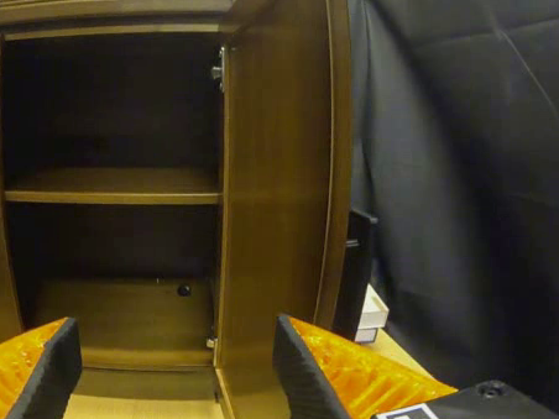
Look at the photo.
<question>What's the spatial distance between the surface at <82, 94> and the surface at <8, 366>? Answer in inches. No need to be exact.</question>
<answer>26 in</answer>
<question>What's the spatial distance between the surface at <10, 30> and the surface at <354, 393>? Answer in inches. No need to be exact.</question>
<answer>17 in</answer>
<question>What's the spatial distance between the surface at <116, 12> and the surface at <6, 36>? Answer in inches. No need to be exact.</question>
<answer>5 in</answer>
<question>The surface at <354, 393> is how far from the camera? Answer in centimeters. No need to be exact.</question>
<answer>10 cm</answer>
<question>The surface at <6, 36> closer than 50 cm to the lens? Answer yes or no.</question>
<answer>yes</answer>
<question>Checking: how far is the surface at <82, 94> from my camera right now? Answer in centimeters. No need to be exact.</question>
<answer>62 cm</answer>
